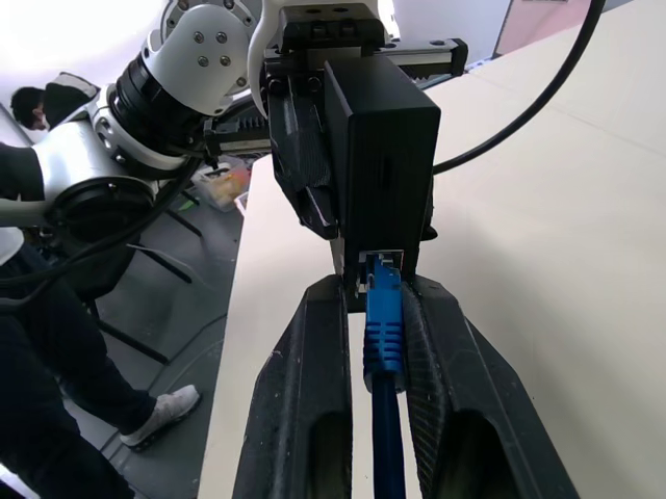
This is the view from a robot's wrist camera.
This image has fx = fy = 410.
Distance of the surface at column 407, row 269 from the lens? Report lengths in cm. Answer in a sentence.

The surface at column 407, row 269 sits about 9.8 cm away.

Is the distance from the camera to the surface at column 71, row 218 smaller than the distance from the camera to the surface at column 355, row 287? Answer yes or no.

no

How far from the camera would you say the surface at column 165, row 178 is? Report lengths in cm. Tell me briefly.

Approximately 26.1 cm.

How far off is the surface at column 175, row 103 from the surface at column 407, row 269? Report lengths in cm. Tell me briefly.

Roughly 18.1 cm.

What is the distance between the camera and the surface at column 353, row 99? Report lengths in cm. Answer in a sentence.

It's about 8.3 cm away.

